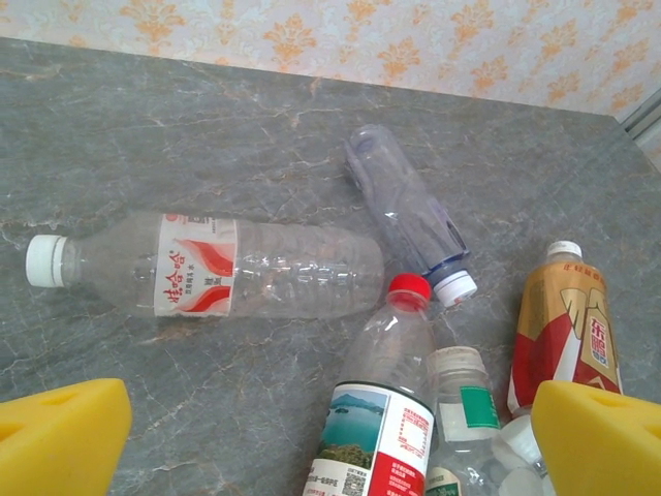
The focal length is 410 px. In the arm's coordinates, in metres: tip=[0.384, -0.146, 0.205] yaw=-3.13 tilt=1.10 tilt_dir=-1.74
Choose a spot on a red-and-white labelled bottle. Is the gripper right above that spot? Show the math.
Red-and-white labelled bottle: pixel (247, 274)
Going straight down, the gripper lands at: (227, 482)
Error right in the image ≈ -0.010 m (measured in the arm's xy plane; from this camera angle, the point appears right of the landing spot)
Error up in the image ≈ 0.110 m
Image right, in the arm's axes = (cos(yaw), sin(yaw)) = (cos(-3.13), sin(-3.13)) = (-1.000, -0.012)
Image up, in the arm's axes = (-sin(yaw), cos(yaw)) = (0.012, -1.000)
Move = error right × image right + error up × image up = -0.010 × (-1.000, -0.012) + 0.110 × (0.012, -1.000) = (0.011, -0.110) m
New position = tip + move = (0.384, -0.146) + (0.011, -0.110) = (0.395, -0.256) m
Distance to move = √(0.011² + (-0.110)²) = 0.111 m
Lined up (within 0.02 m)? 0.111 ≥ 0.02, so no
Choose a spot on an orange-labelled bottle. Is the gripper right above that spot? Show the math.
Orange-labelled bottle: pixel (564, 331)
Going straight down, the gripper lands at: (227, 482)
Error right in the image ≈ 0.232 m
Error up in the image ≈ 0.102 m
Image right, in the arm's axes = (cos(yaw), sin(yaw)) = (cos(-3.13), sin(-3.13)) = (-1.000, -0.012)
Image up, in the arm's axes = (-sin(yaw), cos(yaw)) = (0.012, -1.000)
Move = error right × image right + error up × image up = 0.232 × (-1.000, -0.012) + 0.102 × (0.012, -1.000) = (-0.231, -0.105) m
New position = tip + move = (0.384, -0.146) + (-0.231, -0.105) = (0.153, -0.251) m
Distance to move = √((-0.231)² + (-0.105)²) = 0.254 m
Lined up (within 0.02 m)? 0.254 ≥ 0.02, so no
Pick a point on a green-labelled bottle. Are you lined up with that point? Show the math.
Green-labelled bottle: pixel (463, 413)
Going straight down, the gripper lands at: (227, 482)
Error right in the image ≈ 0.141 m
Error up in the image ≈ 0.040 m
Image right, in the arm's axes = (cos(yaw), sin(yaw)) = (cos(-3.13), sin(-3.13)) = (-1.000, -0.012)
Image up, in the arm's axes = (-sin(yaw), cos(yaw)) = (0.012, -1.000)
Move = error right × image right + error up × image up = 0.141 × (-1.000, -0.012) + 0.040 × (0.012, -1.000) = (-0.141, -0.042) m
New position = tip + move = (0.384, -0.146) + (-0.141, -0.042) = (0.243, -0.188) m
Distance to move = √((-0.141)² + (-0.042)²) = 0.147 m
Lined up (within 0.02 m)? 0.147 ≥ 0.02, so no
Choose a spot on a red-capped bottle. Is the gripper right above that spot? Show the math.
Red-capped bottle: pixel (392, 382)
Going straight down, the gripper lands at: (227, 482)
Error right in the image ≈ 0.085 m
Error up in the image ≈ 0.050 m
Image right, in the arm's axes = (cos(yaw), sin(yaw)) = (cos(-3.13), sin(-3.13)) = (-1.000, -0.012)
Image up, in the arm's axes = (-sin(yaw), cos(yaw)) = (0.012, -1.000)
Move = error right × image right + error up × image up = 0.085 × (-1.000, -0.012) + 0.050 × (0.012, -1.000) = (-0.084, -0.051) m
New position = tip + move = (0.384, -0.146) + (-0.084, -0.051) = (0.300, -0.197) m
Distance to move = √((-0.084)² + (-0.051)²) = 0.098 m
Lined up (within 0.02 m)? 0.098 ≥ 0.02, so no
